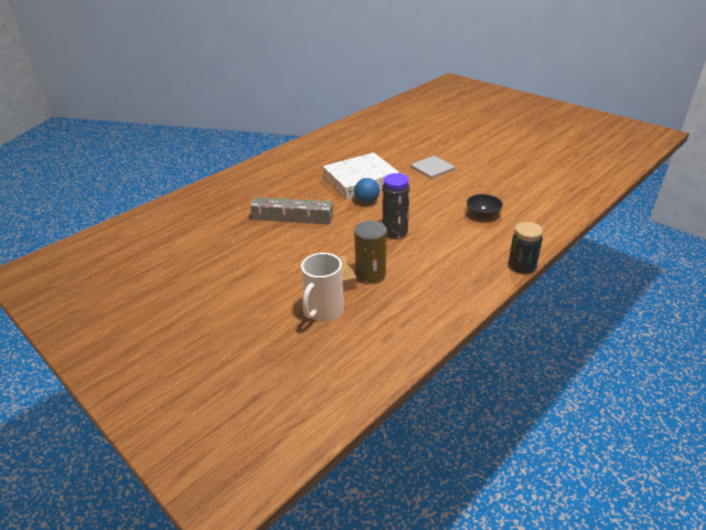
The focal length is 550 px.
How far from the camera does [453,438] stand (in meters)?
1.880

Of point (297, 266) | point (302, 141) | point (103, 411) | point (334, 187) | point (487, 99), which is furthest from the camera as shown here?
point (487, 99)

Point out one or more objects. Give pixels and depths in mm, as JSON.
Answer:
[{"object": "can", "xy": [370, 251], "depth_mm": 1108}, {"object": "ball", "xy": [366, 190], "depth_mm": 1380}, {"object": "bowl", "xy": [484, 205], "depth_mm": 1382}, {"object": "jar", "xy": [525, 247], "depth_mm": 1131}]

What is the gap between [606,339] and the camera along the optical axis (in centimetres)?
223.1

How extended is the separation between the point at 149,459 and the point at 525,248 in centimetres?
80.3

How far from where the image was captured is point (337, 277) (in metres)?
1.025

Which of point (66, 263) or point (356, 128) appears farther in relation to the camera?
point (356, 128)

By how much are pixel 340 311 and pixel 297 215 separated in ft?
1.186

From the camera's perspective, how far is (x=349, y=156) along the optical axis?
5.409 feet

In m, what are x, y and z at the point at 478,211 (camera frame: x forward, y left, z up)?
(1.315, -0.301, 0.129)

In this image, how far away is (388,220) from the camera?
126.4 centimetres

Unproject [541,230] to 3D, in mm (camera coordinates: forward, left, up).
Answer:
(1131, -389, 72)

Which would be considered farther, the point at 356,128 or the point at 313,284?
the point at 356,128

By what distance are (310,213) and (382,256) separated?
0.289 metres

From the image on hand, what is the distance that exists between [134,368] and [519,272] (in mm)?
795

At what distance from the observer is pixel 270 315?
109.5 cm

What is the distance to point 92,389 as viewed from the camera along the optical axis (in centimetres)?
95.6

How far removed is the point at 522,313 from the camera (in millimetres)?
2371
